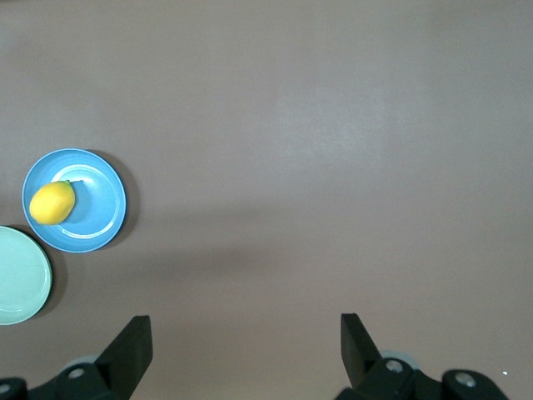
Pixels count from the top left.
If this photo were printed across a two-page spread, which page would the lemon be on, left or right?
Left.
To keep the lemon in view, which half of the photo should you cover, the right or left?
Right.
